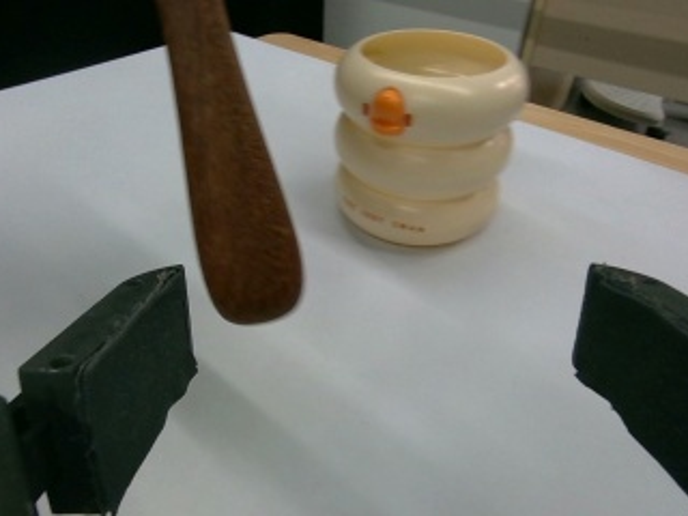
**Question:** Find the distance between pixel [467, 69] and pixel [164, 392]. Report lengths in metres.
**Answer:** 0.246 metres

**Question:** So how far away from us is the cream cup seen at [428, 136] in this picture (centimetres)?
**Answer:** 22.8 centimetres

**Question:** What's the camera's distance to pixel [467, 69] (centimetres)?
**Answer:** 26.5 centimetres

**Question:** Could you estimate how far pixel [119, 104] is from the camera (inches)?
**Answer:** 16.9 inches

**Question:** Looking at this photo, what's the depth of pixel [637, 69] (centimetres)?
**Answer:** 122.5 centimetres

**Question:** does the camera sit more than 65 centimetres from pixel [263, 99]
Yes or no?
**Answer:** no

